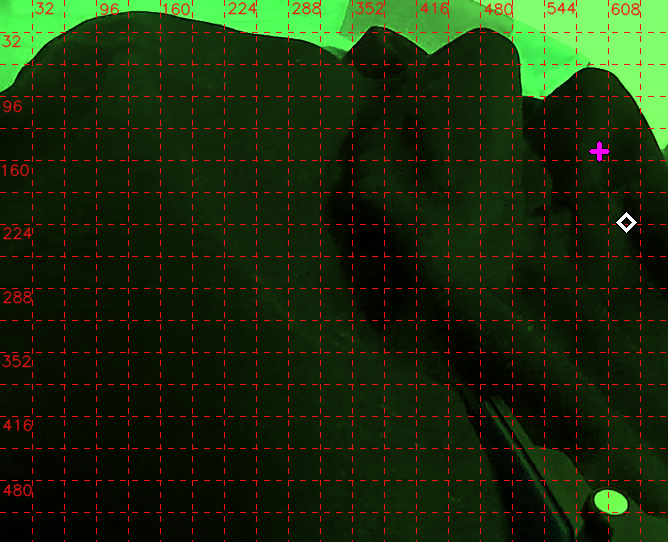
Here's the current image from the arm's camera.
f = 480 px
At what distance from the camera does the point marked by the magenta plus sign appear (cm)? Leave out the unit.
18.8

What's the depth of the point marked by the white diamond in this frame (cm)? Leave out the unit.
18.1

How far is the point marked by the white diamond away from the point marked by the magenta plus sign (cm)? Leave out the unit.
3.4

